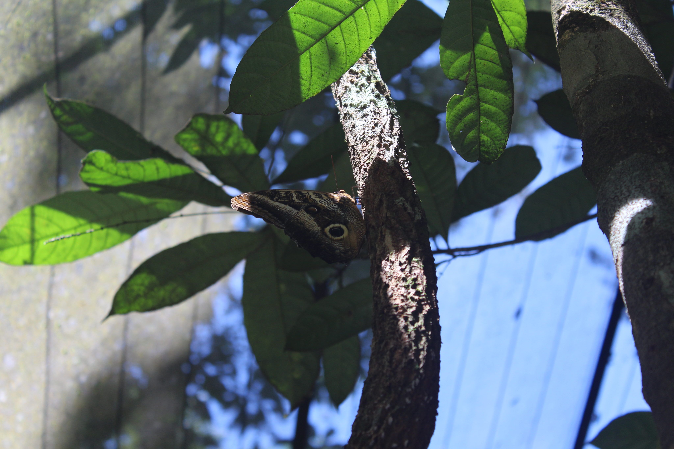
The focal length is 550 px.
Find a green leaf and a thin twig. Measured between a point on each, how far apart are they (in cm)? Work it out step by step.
Green leaf: pixel (276, 320), depth ≈ 41.2 cm
Thin twig: pixel (134, 223), depth ≈ 39.3 cm
Difference across the image ≈ 12.4 cm
Depth difference = 41.2 − 39.3 = 1.9 cm
Straight-line distance = √(difference across the image² + depth difference²) = √(12.4² + 1.9²) = 12.5 cm
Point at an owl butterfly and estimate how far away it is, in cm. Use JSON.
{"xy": [310, 219], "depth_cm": 28.7}
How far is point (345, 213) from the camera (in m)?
0.289
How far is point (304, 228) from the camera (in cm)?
28.7
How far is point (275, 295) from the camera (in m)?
0.412
